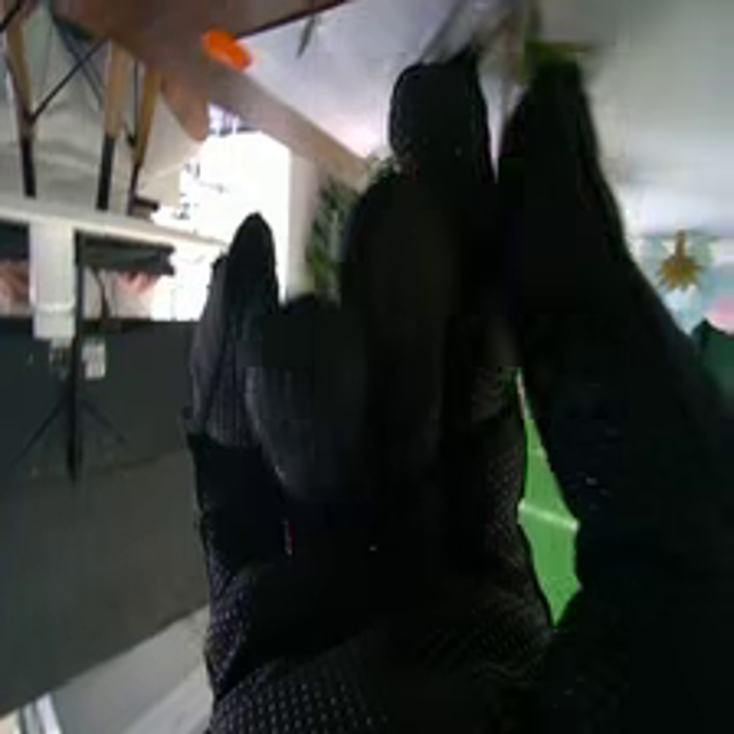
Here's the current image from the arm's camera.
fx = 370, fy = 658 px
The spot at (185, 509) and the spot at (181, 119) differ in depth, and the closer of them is the spot at (185, 509).
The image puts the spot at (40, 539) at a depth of 63.2 centimetres.
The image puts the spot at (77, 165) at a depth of 120.5 centimetres.
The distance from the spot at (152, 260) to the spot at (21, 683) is 46.9 centimetres.
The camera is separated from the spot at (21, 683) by 62.5 centimetres.
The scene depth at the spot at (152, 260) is 76.7 centimetres.
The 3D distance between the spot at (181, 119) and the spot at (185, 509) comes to 75.9 centimetres.
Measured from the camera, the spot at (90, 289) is 69.7 centimetres away.
